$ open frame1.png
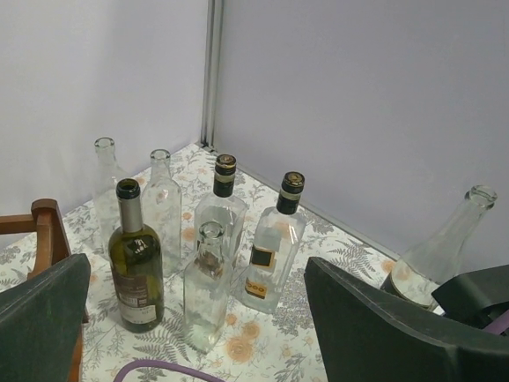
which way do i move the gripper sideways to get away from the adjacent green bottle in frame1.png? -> right
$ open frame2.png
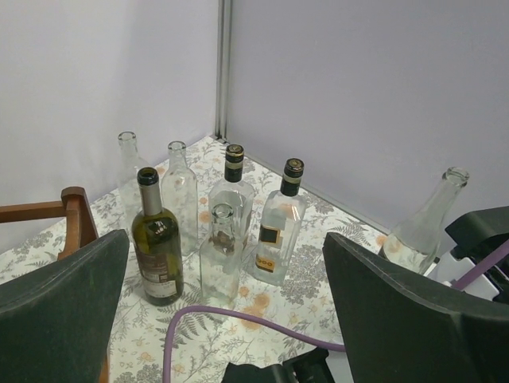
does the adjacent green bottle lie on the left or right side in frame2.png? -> left
